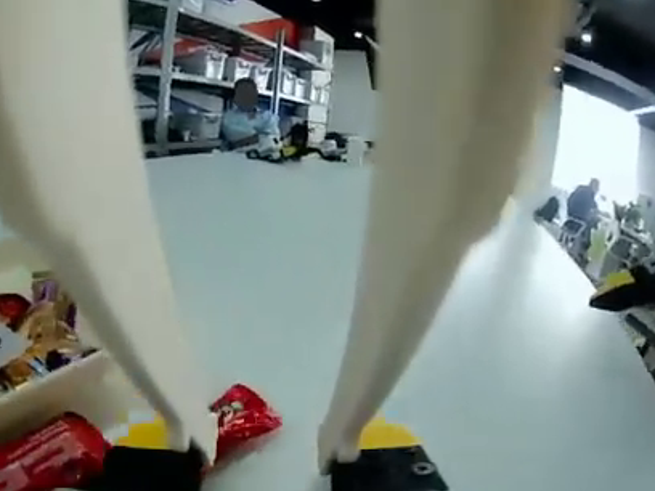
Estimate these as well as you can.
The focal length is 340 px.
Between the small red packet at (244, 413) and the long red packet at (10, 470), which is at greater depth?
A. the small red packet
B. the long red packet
A.

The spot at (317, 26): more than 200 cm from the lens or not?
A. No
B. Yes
B.

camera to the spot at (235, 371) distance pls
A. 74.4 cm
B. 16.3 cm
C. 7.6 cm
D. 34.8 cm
B.

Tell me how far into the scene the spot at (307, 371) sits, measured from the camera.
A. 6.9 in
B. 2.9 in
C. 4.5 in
A.

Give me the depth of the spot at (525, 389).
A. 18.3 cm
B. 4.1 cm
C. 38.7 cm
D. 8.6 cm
A.

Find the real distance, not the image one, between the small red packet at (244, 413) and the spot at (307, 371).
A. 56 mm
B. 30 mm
A.

